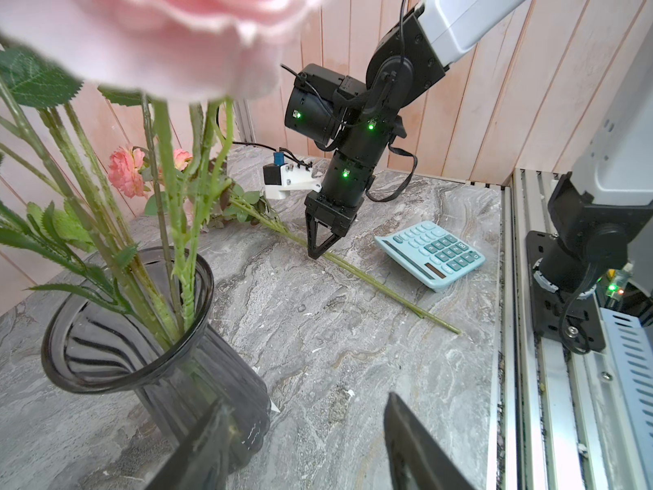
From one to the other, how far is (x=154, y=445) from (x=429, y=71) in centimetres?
46.3

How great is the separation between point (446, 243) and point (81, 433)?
1.798 ft

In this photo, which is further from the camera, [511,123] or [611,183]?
[511,123]

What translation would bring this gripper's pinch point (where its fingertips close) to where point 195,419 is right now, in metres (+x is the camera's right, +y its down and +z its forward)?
(-0.090, 0.068, 0.099)

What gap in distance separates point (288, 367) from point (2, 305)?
493 mm

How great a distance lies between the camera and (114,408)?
1.031ft

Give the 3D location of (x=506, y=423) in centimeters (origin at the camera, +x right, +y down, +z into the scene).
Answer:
(19.0, 17.8, 30.2)

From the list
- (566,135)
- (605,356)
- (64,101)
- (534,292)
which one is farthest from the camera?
(566,135)

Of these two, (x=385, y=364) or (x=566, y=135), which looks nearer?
(x=385, y=364)

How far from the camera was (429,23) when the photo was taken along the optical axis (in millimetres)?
251

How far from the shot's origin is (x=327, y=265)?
0.46m

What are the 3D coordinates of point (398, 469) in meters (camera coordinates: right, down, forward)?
(0.021, 0.062, 0.081)

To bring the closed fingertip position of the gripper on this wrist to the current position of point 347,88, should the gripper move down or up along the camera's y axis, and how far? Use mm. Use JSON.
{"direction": "up", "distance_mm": 212}

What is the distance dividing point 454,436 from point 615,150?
1.031ft

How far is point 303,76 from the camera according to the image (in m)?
0.30

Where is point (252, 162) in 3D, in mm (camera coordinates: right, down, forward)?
(-201, -208, 729)

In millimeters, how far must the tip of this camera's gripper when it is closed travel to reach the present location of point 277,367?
274

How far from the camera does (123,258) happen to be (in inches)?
6.22

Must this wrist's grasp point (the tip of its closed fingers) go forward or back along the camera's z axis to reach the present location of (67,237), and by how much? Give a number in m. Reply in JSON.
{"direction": "forward", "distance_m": 0.070}

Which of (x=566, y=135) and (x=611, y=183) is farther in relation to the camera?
(x=566, y=135)

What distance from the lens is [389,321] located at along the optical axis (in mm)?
385

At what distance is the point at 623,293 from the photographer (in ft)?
1.34

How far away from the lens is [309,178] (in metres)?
0.40

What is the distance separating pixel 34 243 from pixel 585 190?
1.646 feet

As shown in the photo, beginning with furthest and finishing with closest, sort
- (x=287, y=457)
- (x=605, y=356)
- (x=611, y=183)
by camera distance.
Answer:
(x=605, y=356) → (x=611, y=183) → (x=287, y=457)

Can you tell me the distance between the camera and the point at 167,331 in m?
0.18

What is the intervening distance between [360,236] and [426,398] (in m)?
0.27
